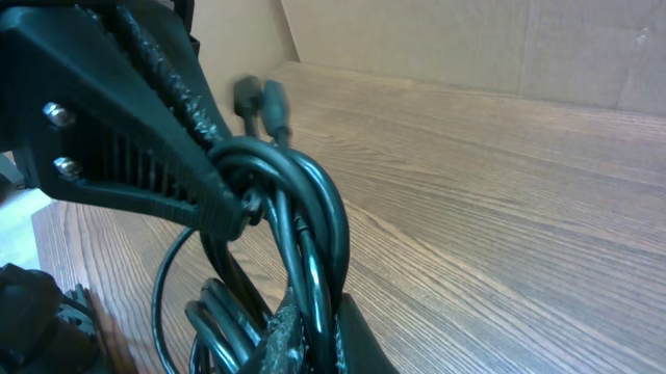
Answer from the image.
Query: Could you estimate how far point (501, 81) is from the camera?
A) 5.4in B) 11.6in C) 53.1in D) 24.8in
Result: D
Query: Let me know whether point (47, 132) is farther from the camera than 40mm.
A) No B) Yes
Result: B
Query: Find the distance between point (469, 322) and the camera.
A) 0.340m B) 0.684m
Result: A
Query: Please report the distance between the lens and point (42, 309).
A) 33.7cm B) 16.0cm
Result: A
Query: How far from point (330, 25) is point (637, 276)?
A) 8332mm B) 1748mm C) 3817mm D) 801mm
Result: D
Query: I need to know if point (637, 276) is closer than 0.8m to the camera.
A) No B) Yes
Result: B
